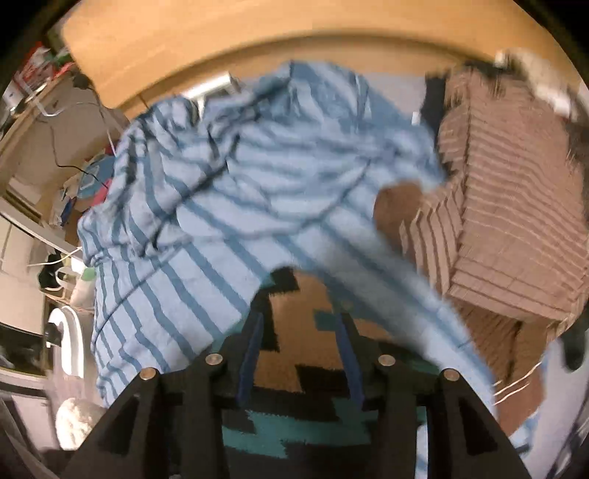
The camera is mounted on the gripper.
What depth would a depth sensor at the camera report for point 301,354? Answer: 5.7 inches
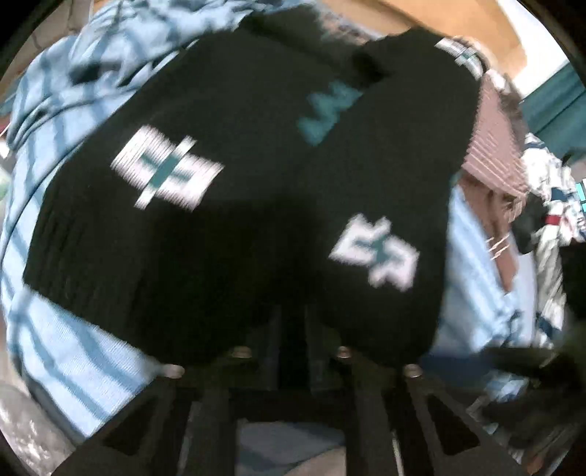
What depth would a depth sensor at the camera report for point 341,89? Answer: 7.7 inches
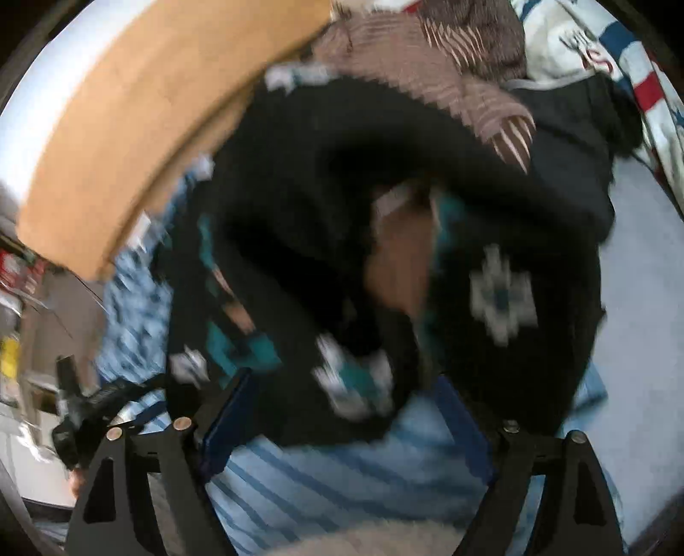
What depth would a depth sensor at the camera report for point 246,88? Answer: 16.9 inches
